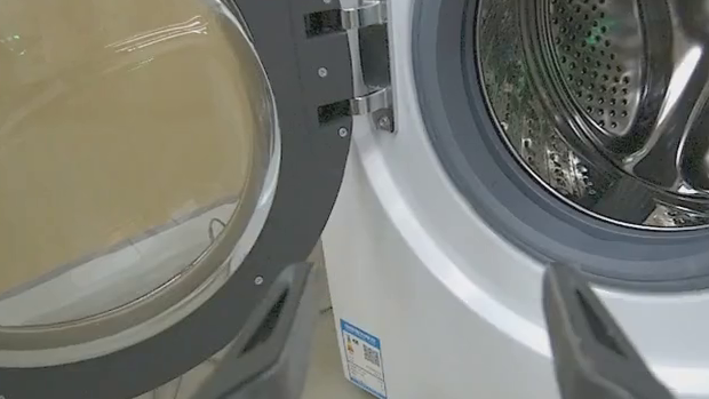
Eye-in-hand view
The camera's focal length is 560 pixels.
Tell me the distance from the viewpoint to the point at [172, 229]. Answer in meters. 0.418 m
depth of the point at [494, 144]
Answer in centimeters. 54.5 cm
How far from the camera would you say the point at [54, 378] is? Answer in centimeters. 44.8 cm
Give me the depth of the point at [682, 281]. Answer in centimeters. 39.5 cm
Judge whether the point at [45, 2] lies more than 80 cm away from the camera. no
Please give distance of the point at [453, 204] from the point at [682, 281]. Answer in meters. 0.213 m
